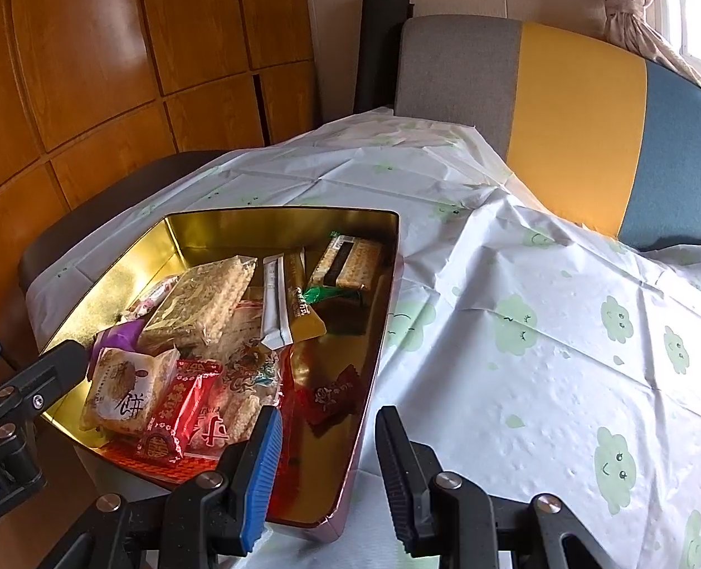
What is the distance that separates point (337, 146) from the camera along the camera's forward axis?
2.188 ft

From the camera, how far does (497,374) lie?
9.14 inches

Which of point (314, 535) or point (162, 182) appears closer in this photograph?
point (314, 535)

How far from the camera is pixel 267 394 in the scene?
203mm

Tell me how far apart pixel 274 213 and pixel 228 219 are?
5.7cm

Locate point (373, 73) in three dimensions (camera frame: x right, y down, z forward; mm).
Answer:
(91, -736, 1028)

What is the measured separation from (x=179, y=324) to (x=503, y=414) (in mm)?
251

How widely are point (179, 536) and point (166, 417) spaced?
0.152m

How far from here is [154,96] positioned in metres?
0.774

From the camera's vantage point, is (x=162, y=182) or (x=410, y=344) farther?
(x=162, y=182)

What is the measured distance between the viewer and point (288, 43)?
44.31 inches

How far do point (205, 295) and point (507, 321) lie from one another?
25.8 centimetres

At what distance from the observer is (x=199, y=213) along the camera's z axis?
1.178ft

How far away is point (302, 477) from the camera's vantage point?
182mm

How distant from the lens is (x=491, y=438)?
0.194 meters

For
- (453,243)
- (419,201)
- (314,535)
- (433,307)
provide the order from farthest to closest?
(419,201)
(453,243)
(433,307)
(314,535)

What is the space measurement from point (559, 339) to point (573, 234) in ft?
0.655

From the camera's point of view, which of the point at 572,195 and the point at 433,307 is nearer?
the point at 433,307

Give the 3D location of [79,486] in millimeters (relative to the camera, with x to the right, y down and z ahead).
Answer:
(-745, 534, 593)

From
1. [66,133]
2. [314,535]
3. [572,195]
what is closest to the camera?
[314,535]

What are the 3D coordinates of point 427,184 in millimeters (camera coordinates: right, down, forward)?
(114, -149, 483)

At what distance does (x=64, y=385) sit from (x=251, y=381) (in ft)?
0.406

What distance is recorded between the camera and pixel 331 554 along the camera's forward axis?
0.474 ft
